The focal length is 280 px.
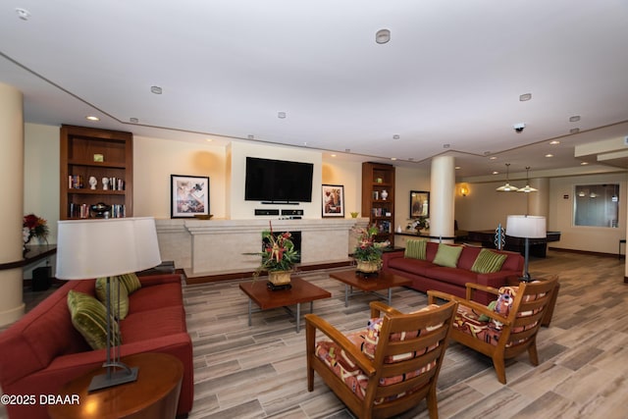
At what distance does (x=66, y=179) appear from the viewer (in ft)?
15.9

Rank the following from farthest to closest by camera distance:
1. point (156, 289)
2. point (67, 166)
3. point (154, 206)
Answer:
point (154, 206), point (67, 166), point (156, 289)

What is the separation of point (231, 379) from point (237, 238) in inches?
152

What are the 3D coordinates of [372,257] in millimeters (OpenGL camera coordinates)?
(884, -728, -4238)

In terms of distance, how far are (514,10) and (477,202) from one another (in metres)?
11.8

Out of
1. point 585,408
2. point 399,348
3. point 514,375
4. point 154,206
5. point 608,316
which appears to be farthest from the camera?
point 154,206

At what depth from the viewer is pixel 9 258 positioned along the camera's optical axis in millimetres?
3457

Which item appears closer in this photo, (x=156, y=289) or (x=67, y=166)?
(x=156, y=289)

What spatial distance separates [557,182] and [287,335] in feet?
37.7

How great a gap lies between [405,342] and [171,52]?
9.85ft

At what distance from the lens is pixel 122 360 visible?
1.65 metres

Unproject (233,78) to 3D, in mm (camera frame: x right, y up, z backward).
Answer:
(-888, 1432, -3070)

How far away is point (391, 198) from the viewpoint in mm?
8852

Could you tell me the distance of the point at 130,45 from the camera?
2.43 meters

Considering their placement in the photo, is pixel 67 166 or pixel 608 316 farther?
pixel 67 166

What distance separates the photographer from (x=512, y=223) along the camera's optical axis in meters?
3.60

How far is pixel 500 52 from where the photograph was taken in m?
2.49

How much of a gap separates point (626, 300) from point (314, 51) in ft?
20.5

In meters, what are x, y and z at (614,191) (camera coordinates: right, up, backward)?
(9.42, 0.55, -8.77)

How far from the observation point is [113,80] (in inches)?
123

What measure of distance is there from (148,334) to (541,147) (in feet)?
25.1

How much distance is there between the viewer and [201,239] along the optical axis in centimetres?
572

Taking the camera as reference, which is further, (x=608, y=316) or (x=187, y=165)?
(x=187, y=165)
